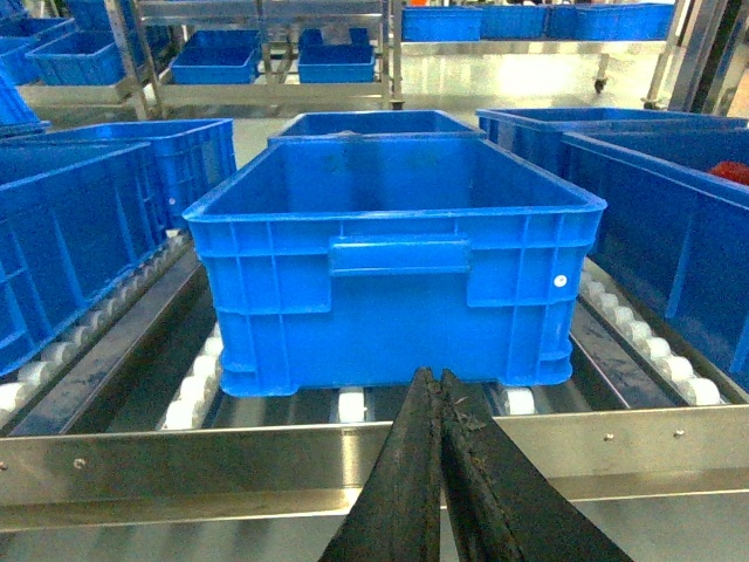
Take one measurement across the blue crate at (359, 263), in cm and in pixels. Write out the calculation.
Real size ≈ 29.3 cm
Edge pixels: (207, 270), (584, 255)
Apparent size = sqrt((584 - 207)^2 + (270 - 255)^2) = 377 px
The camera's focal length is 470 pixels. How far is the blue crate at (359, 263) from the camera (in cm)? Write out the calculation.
Depth = focal length * real size / apparent size = 470 * 29.3 / 377 = 36.5 cm
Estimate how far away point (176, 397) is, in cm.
42.1
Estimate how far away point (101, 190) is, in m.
0.61
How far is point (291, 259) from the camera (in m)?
0.35
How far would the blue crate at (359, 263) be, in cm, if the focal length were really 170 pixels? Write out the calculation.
Depth = focal length * real size / apparent size = 170 * 29.3 / 377 = 13.2 cm
